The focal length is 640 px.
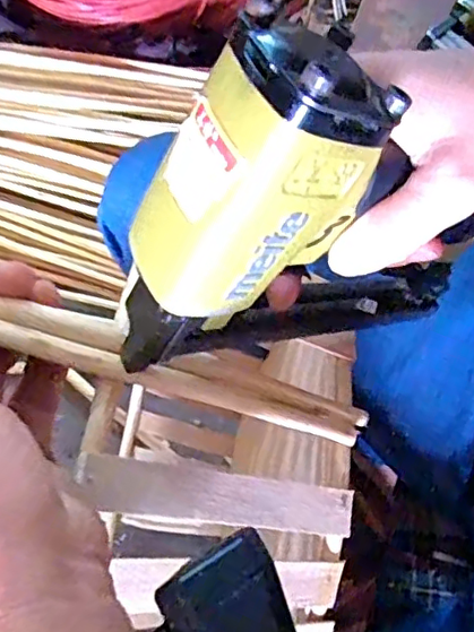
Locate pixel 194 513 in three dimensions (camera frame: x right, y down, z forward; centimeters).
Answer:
(-1.5, 7.7, 26.7)

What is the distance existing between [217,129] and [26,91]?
81.1 cm

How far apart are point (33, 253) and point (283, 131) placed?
76.9 centimetres

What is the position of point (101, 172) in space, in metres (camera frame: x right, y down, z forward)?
(-0.175, -0.192, 0.868)

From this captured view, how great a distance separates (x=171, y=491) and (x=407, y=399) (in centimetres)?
19.1

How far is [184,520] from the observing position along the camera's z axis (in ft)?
0.874

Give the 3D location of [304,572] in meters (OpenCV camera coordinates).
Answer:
(0.031, 0.109, 0.286)

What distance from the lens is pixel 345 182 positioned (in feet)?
0.587

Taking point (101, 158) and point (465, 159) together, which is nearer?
point (465, 159)

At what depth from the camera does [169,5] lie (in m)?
0.942

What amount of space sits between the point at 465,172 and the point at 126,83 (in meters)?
0.761

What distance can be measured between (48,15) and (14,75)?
0.117 m

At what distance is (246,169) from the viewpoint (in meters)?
0.168

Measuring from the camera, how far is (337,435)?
297 mm

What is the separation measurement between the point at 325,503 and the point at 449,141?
168mm

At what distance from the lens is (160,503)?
0.263 meters

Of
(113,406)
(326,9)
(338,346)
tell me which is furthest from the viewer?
(326,9)

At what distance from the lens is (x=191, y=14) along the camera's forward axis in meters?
0.946

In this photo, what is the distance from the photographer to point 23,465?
0.207 meters

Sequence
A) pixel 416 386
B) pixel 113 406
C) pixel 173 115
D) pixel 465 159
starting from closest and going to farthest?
1. pixel 465 159
2. pixel 113 406
3. pixel 416 386
4. pixel 173 115

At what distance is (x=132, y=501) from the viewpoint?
25.8 centimetres

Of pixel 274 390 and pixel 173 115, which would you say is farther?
pixel 173 115

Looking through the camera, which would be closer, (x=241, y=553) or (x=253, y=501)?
(x=241, y=553)
